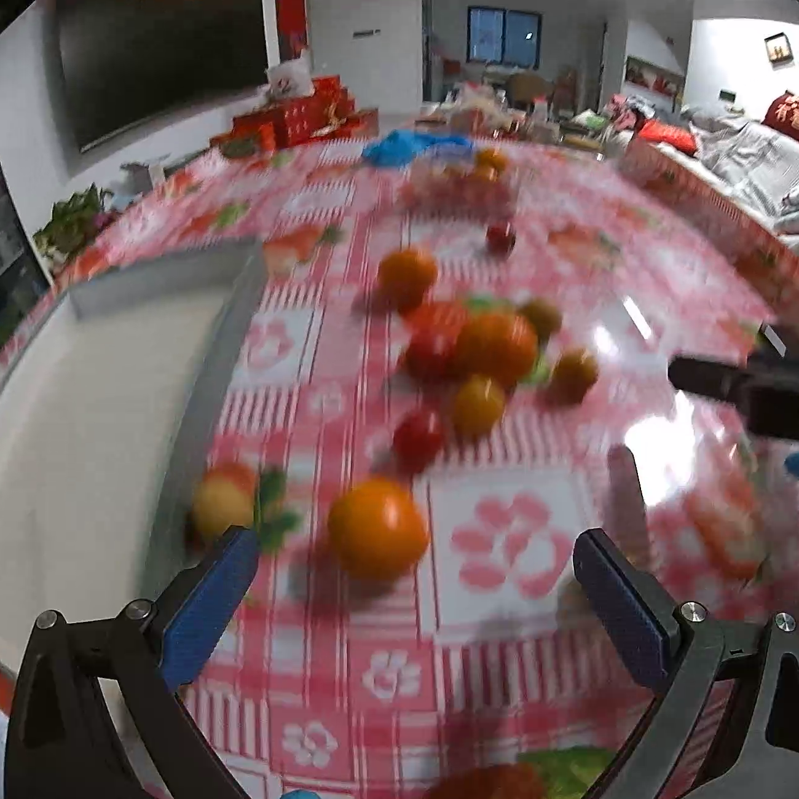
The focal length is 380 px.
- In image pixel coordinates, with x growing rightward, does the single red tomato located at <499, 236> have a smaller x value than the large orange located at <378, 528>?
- no
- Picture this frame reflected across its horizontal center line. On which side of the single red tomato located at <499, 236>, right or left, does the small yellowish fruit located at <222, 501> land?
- left
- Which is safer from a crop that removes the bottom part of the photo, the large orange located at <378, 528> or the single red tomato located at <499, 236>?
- the single red tomato
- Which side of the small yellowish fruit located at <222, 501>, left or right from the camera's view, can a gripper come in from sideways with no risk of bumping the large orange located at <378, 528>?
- left
